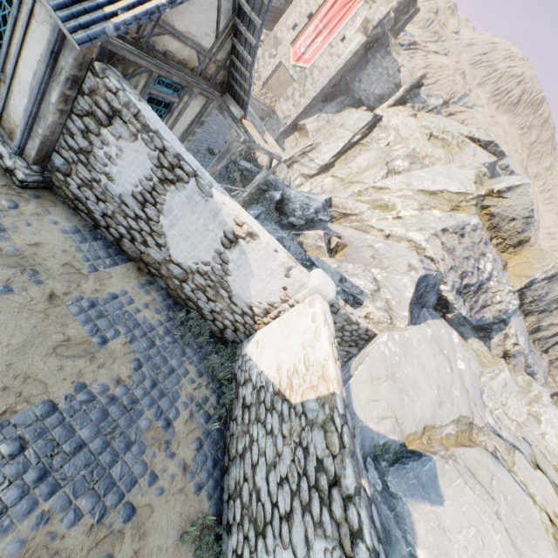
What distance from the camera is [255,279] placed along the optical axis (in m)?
6.38

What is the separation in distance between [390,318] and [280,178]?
13246mm

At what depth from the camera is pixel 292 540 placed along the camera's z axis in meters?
4.05

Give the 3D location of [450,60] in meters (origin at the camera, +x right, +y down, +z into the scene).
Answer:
(40.60, -51.76, 66.12)

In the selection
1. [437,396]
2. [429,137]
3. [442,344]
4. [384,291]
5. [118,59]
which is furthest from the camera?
[429,137]

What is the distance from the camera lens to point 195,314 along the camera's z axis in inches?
279

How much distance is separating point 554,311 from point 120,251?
2777 cm

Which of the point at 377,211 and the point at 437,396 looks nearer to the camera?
the point at 437,396

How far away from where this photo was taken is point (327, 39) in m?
31.1

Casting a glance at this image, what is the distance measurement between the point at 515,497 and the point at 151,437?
22.9ft

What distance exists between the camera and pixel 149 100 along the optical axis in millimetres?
6410

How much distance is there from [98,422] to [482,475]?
24.0ft

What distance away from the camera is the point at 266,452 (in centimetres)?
512

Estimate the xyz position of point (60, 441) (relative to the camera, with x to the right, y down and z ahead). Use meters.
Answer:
(-3.24, 2.41, 4.13)

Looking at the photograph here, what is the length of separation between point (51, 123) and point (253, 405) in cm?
690

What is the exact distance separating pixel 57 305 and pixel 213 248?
3048 mm

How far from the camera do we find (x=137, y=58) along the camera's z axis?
536 cm

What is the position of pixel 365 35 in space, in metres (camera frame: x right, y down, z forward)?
(9.23, -25.92, 29.67)

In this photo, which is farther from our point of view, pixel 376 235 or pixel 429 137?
pixel 429 137

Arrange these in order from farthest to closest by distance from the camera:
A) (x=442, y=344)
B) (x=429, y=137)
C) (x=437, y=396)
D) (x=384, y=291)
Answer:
1. (x=429, y=137)
2. (x=384, y=291)
3. (x=442, y=344)
4. (x=437, y=396)

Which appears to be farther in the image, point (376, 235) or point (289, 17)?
point (289, 17)

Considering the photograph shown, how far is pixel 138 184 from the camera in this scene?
5.82 m

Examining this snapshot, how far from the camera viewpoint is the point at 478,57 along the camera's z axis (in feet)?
251
